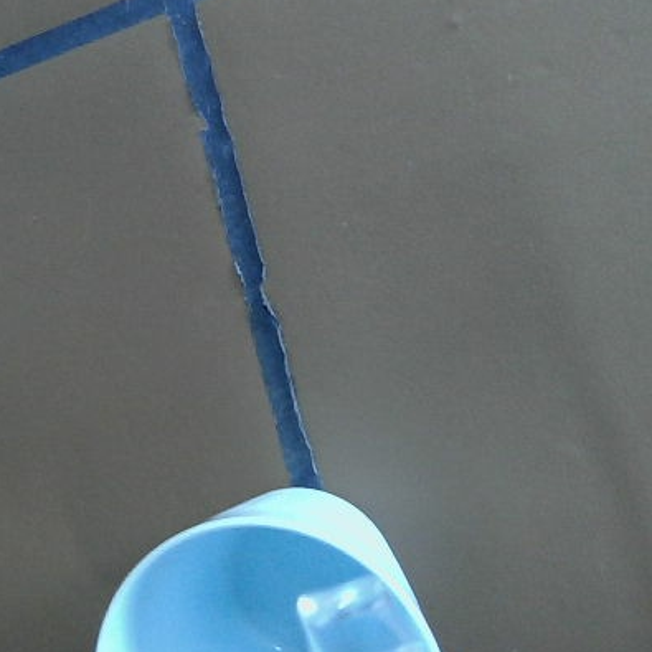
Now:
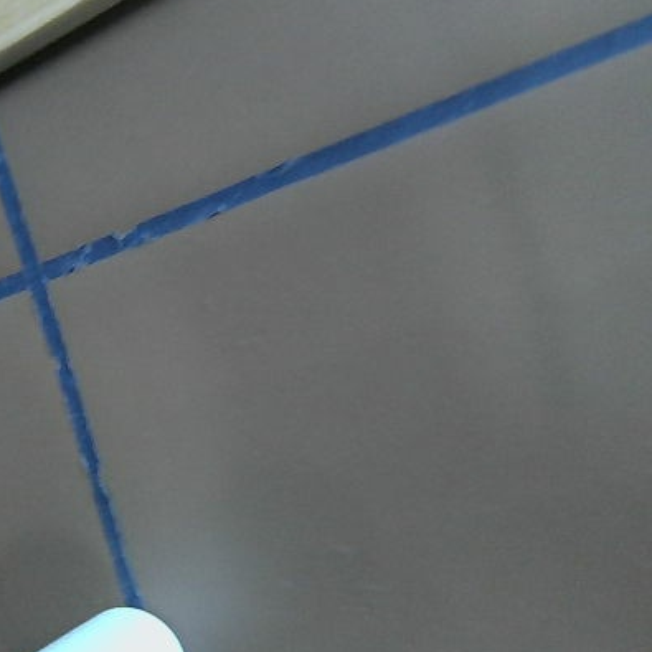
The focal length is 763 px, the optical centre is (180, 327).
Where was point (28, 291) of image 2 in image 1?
[166, 15]
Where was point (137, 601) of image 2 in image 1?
[314, 480]
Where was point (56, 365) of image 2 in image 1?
[203, 124]
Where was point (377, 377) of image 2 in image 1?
out of view
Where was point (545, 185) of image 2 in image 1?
out of view
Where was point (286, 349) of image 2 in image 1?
[584, 80]
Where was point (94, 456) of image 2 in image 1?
[256, 260]
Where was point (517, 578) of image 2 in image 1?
out of view
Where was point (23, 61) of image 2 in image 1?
out of view
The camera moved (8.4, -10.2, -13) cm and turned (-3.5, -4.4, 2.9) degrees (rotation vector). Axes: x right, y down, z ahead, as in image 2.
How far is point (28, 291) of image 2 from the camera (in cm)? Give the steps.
Match in image 1: (166, 15)
Lens distortion: small
With the camera's turn undone = (166, 15) rotated by (3.5, 4.4, -2.9) degrees = (208, -41)
Shift in y = -41 − 291 = -332 px
Pixels from centre = -41 − 327 = -368 px
Depth = (focal length × move down − pixels from centre × move ahead) ÷ shift = (763 × (-10.2) − (-368) × (-13)) ÷ (-332) = (-7782.6 − 4784) ÷ (-332) = -12566.6 ÷ (-332) = 37.9 cm
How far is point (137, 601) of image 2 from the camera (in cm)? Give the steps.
Match in image 1: (314, 480)
Lens distortion: small
With the camera's turn undone = (314, 480) rotated by (3.5, 4.4, -2.9) degrees = (380, 426)
Shift in x = 380 − 137 = 243 px
Pixels from centre = 380 − 180 = 200 px
Depth = (focal length × move right − pixels from centre × move ahead) ÷ shift = (763 × 8.4 − 200 × (-13)) ÷ 243 = (6409.2 − (-2600)) ÷ 243 = 9009.2 ÷ 243 = 37.1 cm
